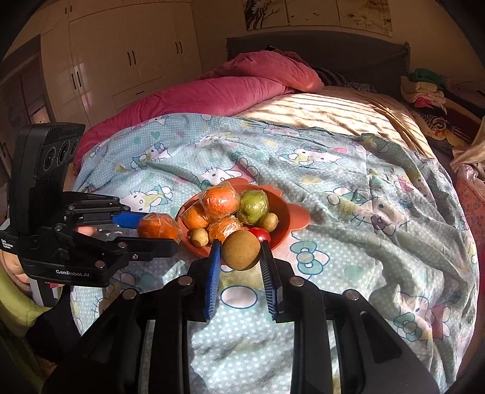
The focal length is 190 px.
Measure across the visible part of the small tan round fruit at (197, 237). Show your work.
True span: about 2.3 cm
Edge pixels: (189, 239), (208, 235)
Span in the image = sqrt((208 - 189)^2 + (239 - 235)^2) = 19 px
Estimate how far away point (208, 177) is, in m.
0.321
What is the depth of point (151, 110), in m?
0.526
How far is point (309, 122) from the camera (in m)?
0.509
